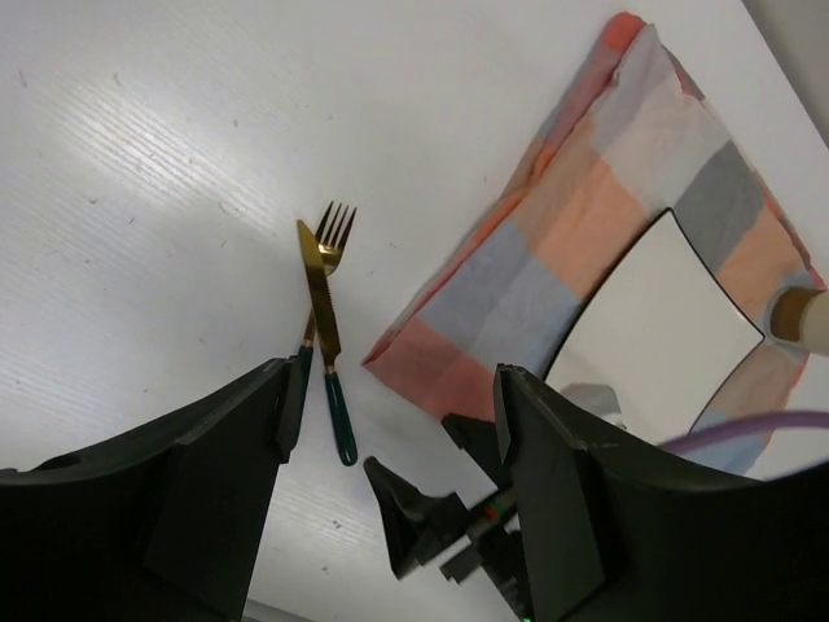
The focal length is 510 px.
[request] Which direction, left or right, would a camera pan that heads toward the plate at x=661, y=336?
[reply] right
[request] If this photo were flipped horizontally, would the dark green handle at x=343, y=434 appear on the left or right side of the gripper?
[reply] right
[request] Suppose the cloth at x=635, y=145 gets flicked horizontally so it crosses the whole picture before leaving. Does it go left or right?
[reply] left
